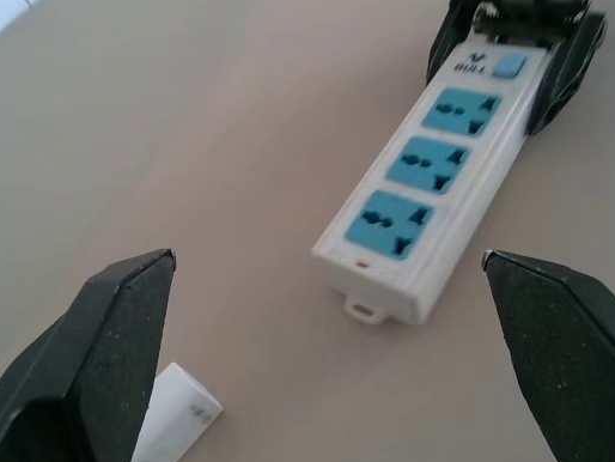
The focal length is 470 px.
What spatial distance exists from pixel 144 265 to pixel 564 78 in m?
0.244

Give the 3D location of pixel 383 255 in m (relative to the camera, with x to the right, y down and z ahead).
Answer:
(0.033, 0.011, 0.207)

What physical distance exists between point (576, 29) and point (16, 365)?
291 mm

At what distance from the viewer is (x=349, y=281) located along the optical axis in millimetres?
219

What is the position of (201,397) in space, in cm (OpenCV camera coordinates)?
(-5.1, 8.0, 22.5)

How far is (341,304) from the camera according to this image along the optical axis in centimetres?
25.5

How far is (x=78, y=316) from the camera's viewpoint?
0.221 ft

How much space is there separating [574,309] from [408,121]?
191 mm

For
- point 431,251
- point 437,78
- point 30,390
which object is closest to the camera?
point 30,390

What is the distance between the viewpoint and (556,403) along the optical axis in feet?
0.259

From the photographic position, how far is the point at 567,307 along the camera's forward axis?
0.076 m

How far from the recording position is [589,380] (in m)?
0.070

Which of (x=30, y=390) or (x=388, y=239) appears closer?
(x=30, y=390)

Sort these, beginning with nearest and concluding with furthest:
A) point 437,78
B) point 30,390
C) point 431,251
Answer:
point 30,390 < point 431,251 < point 437,78

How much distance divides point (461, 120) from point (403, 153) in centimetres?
3.5

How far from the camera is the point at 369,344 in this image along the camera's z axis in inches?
9.41

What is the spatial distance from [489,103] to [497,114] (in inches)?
0.46

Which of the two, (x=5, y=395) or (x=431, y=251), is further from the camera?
(x=431, y=251)

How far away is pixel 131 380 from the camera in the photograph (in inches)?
2.90

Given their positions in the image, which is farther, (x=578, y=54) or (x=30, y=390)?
(x=578, y=54)

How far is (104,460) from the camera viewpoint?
6.4 cm

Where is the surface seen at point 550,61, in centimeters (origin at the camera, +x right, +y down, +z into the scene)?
(12.9, -9.0, 25.6)
